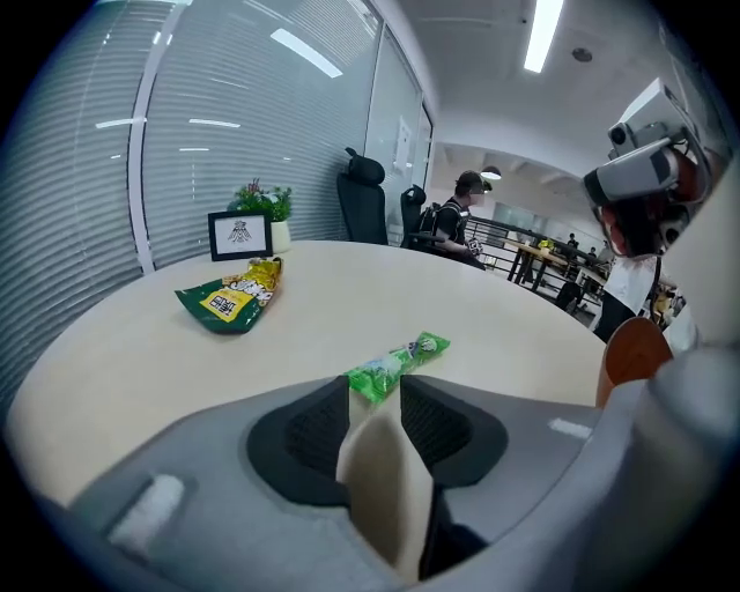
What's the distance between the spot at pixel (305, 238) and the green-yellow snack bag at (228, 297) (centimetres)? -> 68.2 cm
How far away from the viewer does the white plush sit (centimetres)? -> no white plush visible
